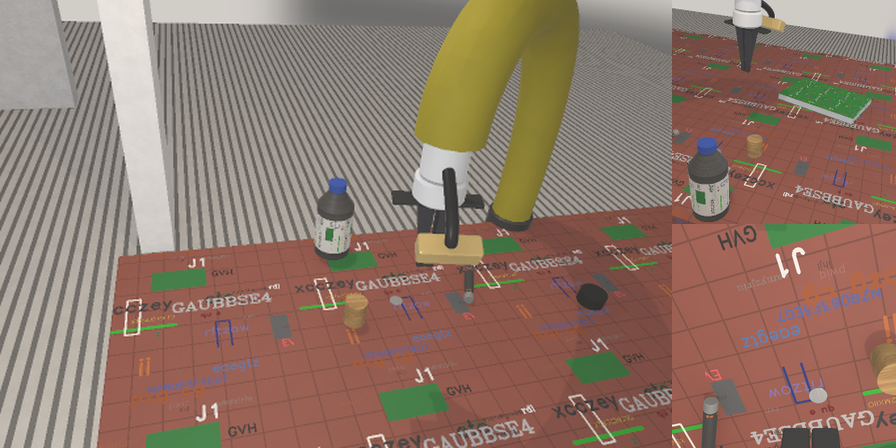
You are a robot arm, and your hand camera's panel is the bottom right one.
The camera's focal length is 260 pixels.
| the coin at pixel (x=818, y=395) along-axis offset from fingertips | 16.3 cm |
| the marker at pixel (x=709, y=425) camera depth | 30.3 cm |
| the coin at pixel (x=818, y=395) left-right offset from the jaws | Right by 0.8 cm |
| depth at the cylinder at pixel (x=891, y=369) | 23.5 cm |
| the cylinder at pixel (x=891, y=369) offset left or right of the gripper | Right by 7.2 cm |
